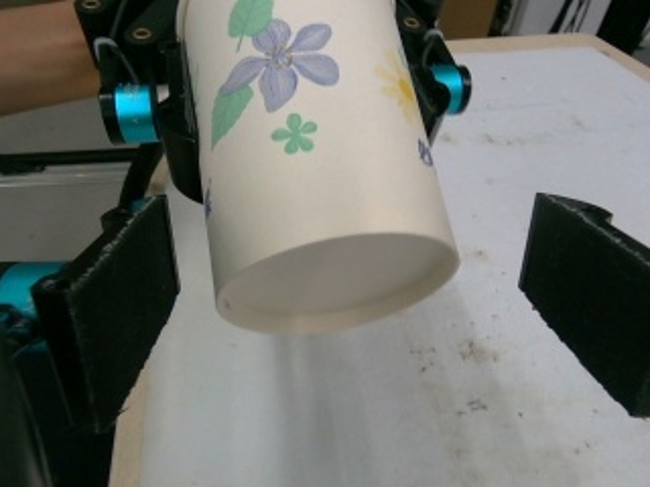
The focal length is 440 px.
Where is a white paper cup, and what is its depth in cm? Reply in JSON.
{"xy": [334, 252], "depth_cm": 9.4}
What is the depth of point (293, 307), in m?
0.117
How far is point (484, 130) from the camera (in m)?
0.403
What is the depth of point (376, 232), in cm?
8.9
